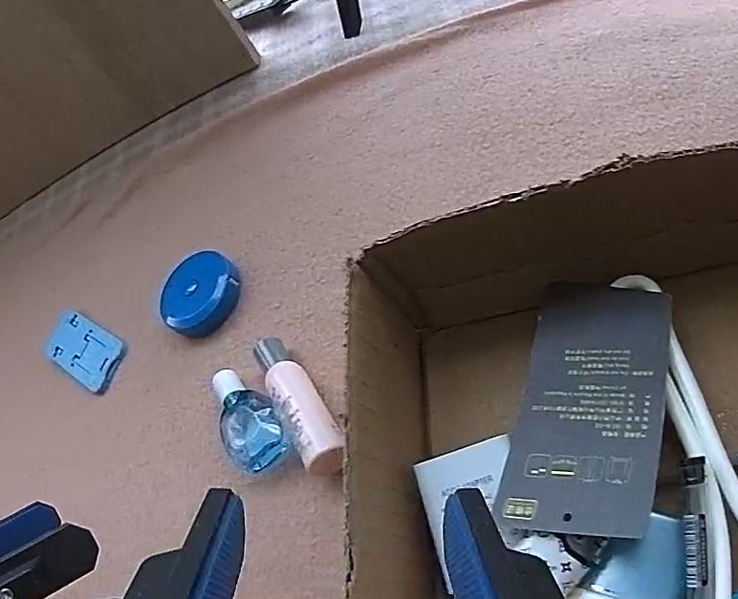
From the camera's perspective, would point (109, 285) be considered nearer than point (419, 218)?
No

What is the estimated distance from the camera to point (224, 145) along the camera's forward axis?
1.268 feet

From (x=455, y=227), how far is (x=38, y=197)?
1.534 ft

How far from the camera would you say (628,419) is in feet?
0.552

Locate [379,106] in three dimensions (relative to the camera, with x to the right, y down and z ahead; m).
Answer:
(0.007, -0.115, 0.339)

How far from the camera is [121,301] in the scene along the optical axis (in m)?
0.362

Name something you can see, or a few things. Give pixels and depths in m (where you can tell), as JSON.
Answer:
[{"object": "small clear-blue bottle", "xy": [249, 426]}, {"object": "flat blue plastic stand", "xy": [86, 352], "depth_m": 0.347}, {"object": "round blue tape measure", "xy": [201, 294], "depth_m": 0.311}, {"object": "pink bottle", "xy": [303, 409], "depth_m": 0.242}, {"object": "cardboard box", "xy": [382, 455], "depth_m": 0.190}]

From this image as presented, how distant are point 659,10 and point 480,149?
0.148 metres

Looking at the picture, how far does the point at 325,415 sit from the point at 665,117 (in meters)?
0.215

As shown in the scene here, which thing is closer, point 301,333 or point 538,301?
point 538,301

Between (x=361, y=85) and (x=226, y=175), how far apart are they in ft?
0.342

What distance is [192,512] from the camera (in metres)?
0.264

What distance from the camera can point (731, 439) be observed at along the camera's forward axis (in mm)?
176

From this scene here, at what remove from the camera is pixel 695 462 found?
152 millimetres

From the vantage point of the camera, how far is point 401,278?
0.220 metres

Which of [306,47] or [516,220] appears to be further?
[306,47]

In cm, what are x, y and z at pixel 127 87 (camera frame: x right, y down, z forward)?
(-19.3, -17.7, 43.2)

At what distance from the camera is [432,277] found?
0.726 ft
